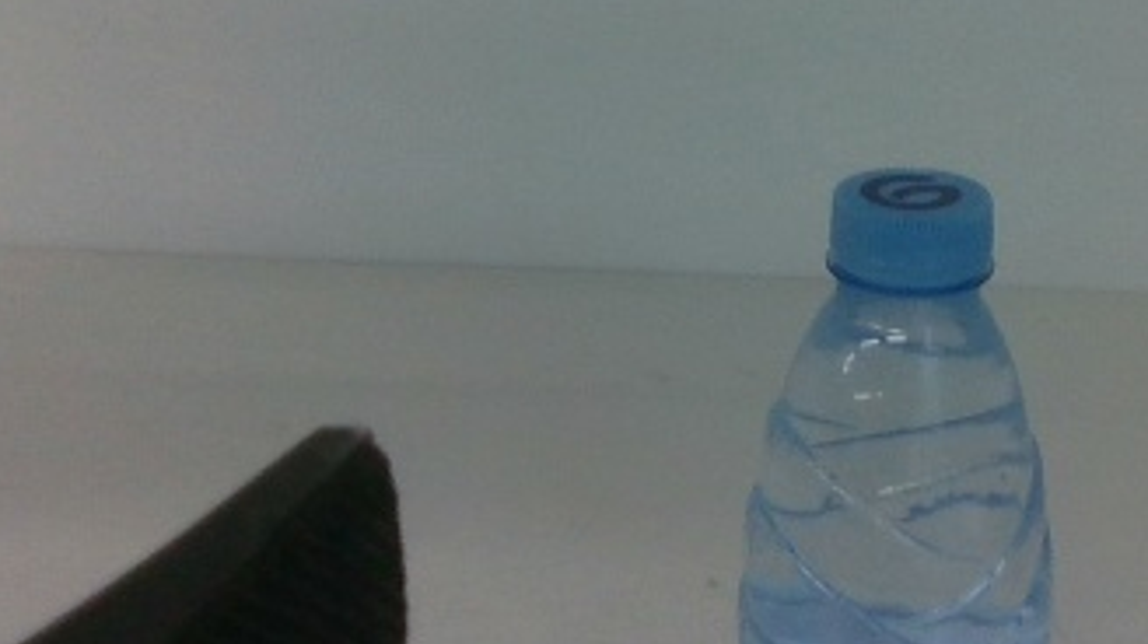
Prompt: In top-left-origin pixel coordinates, is the y of the blue cap at (911, 215) minus the y of the bottle at (894, 596) positive or negative?
Response: Negative

Prompt: The bottle at (894, 596) gets reached by a sideways scan starting at the image centre if the scan goes which way, right or left?
Response: Right

